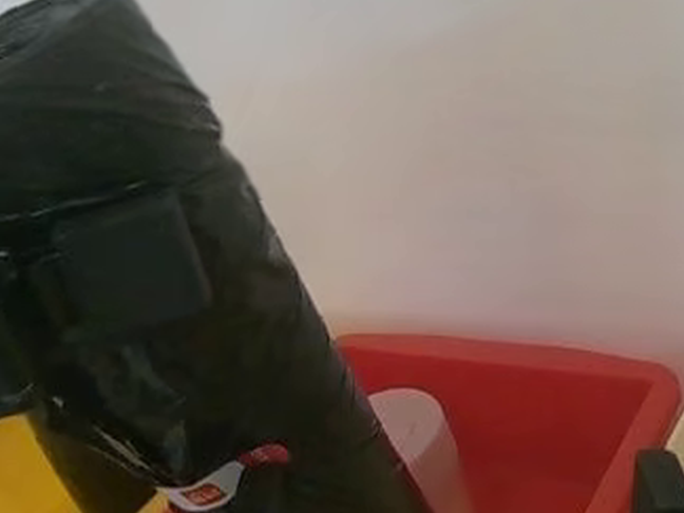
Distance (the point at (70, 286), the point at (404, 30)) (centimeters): 23.4
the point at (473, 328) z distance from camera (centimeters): 41.1
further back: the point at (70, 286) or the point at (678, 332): point at (678, 332)
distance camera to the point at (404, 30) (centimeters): 34.5
